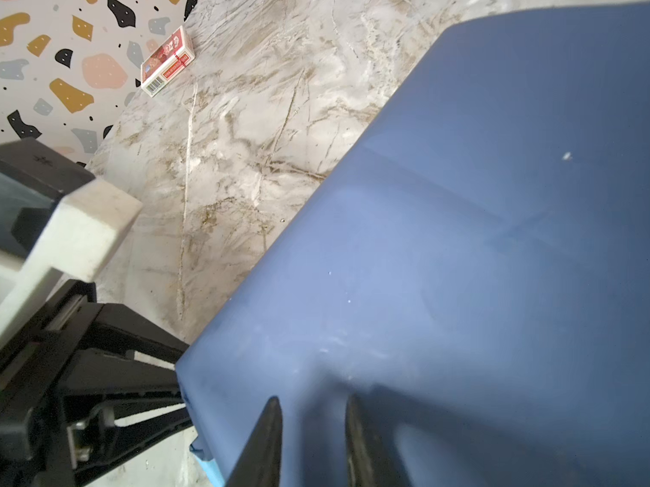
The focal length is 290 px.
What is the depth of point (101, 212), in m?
0.10
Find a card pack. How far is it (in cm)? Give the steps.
Location: (167, 63)
Endpoints: (141, 88), (189, 40)
Apparent span = √((189 - 141)² + (88 - 40)²) = 68 px
Real span ≈ 9.6 cm
Distance from the camera = focal length × real span / apparent span = 290 × 9.6 / 68 = 40.9 cm
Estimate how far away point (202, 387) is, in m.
0.13
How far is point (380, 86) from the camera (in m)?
0.24
